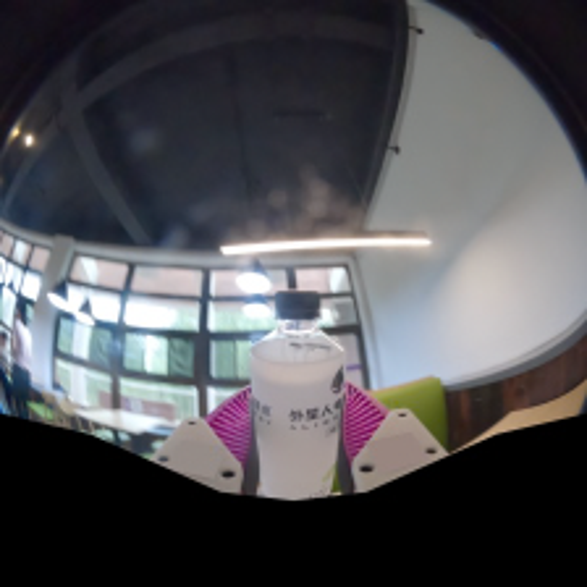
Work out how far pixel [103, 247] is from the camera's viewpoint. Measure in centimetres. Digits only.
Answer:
258
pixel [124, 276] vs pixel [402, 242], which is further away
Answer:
pixel [124, 276]
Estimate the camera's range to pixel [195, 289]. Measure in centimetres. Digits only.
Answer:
316
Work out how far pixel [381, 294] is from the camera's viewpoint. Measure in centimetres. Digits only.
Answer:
268
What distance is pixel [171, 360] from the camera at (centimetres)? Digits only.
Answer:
267
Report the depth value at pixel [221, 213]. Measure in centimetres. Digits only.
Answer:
284
